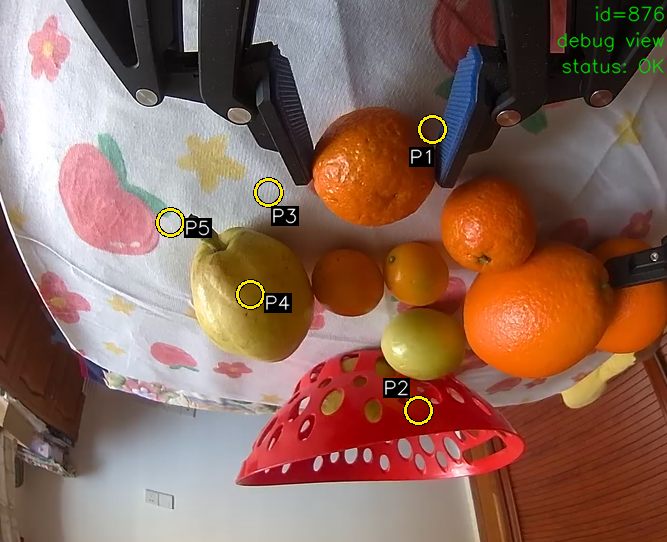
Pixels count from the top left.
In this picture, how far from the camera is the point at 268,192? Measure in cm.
14.9 cm

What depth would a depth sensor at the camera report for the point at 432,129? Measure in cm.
12.3 cm

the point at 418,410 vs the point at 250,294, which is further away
the point at 418,410

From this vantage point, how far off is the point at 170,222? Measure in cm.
16.0 cm

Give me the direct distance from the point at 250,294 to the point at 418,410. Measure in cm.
12.0 cm

